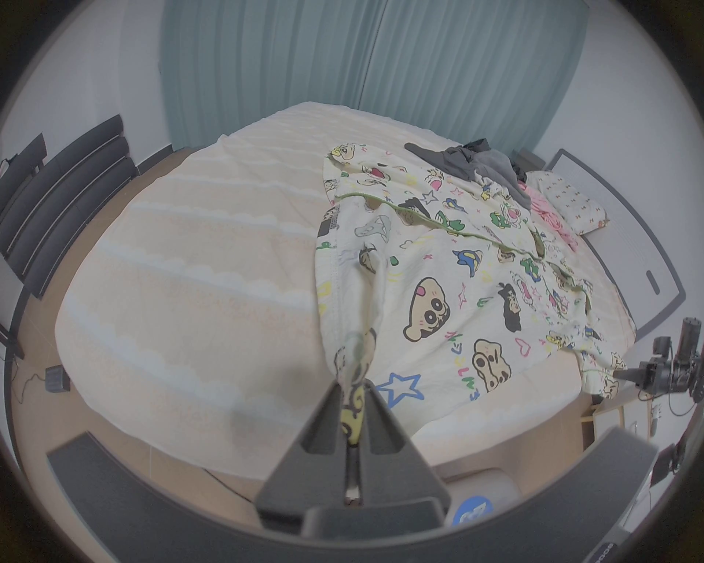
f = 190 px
(1) Compute the depth of the surface at column 315, row 227 in camera coordinates. I need it in cm. Just the number.
Solution: 18.8
(2) What's the z-distance of the surface at column 524, row 323 from the camera? I need it in cm. Just the number.
Solution: 14.9
(3) Which of these is closer to the viewer: the surface at column 286, row 171 or the surface at column 356, row 139?
Solution: surface at column 286, row 171
(4) I'd like to know the distance between the surface at column 315, row 227 and the surface at column 426, row 126. I need it in cm. Just the number.
Solution: 164.2
(5) What's the range from the camera to the surface at column 426, row 126? I need it in cm. Just the number.
Solution: 117.0
